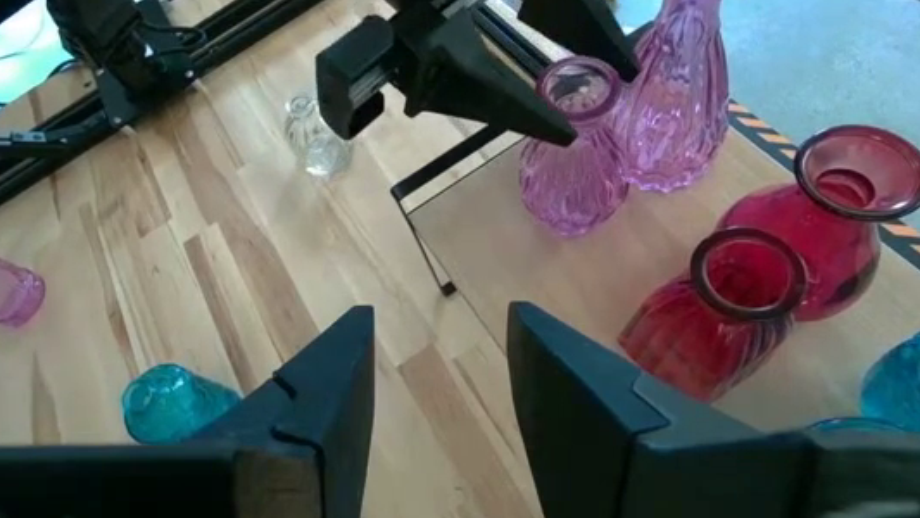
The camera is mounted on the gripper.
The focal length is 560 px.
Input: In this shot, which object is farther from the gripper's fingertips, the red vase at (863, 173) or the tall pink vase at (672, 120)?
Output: The tall pink vase
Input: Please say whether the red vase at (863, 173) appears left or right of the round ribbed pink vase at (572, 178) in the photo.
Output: Right
